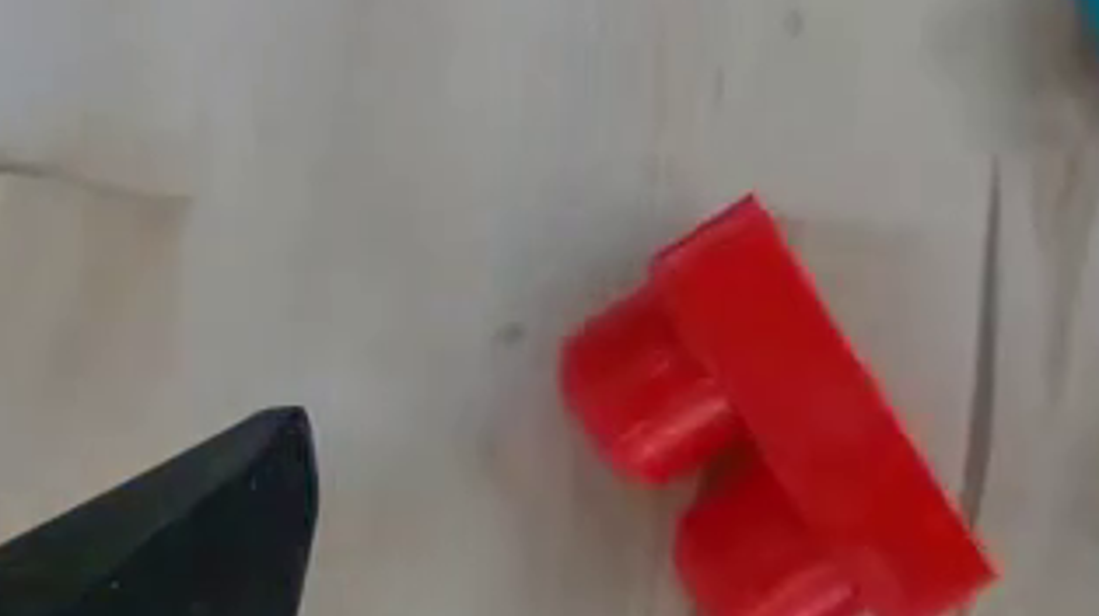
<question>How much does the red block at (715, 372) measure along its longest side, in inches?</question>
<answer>2.1 in.</answer>
